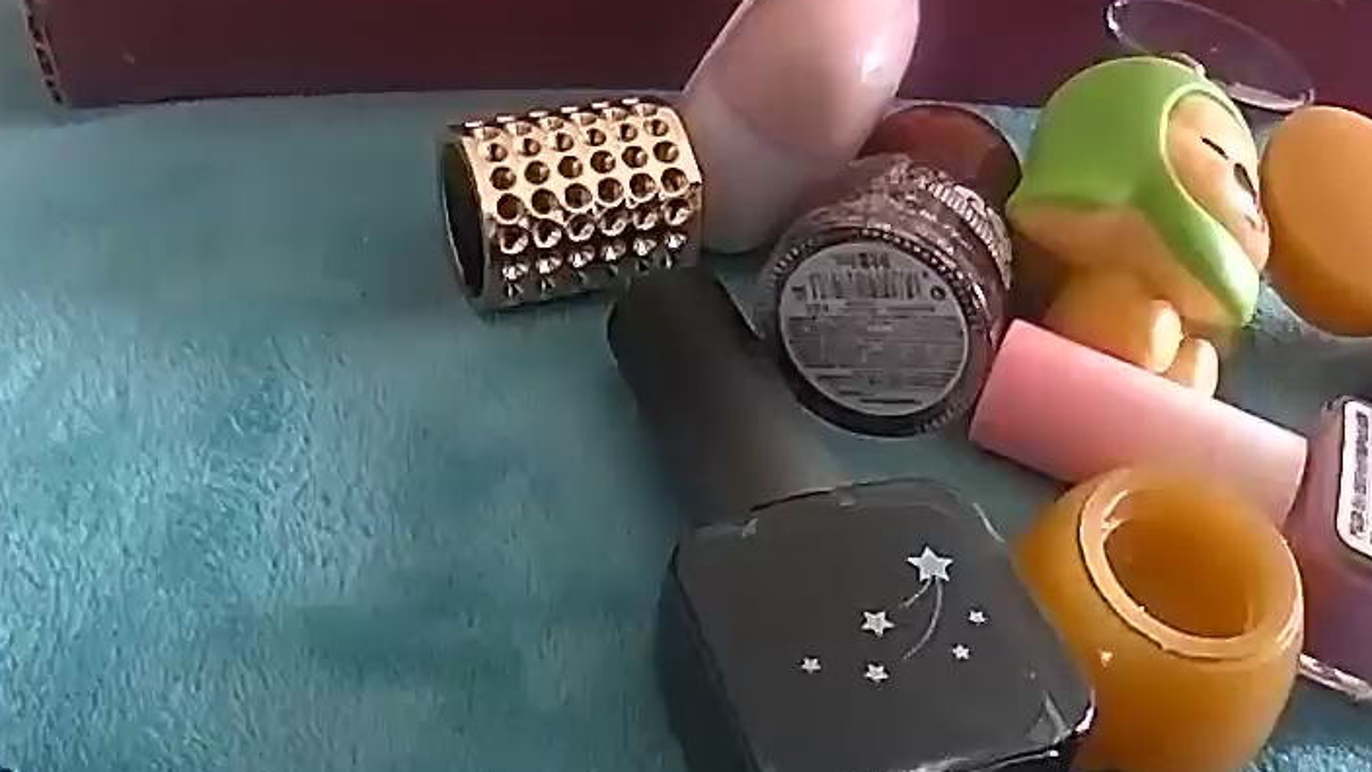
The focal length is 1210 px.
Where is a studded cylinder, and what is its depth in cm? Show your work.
Location: (571, 199)
Edge pixels: (444, 223), (702, 178)
Size in the image = √((702 − 444)² + (223 − 178)²) = 262 px
Real size ≈ 3.4 cm
Distance = focal length × real size ÷ size in the image = 1210 × 3.4 ÷ 262 = 15.7 cm
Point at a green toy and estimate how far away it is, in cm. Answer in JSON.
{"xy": [1137, 219], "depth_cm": 13.6}
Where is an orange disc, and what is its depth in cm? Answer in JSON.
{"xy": [1361, 219], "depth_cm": 14.2}
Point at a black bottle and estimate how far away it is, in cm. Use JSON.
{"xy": [854, 657], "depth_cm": 10.1}
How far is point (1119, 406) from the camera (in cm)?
13.2
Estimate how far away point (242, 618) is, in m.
0.124
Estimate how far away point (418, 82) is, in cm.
20.3
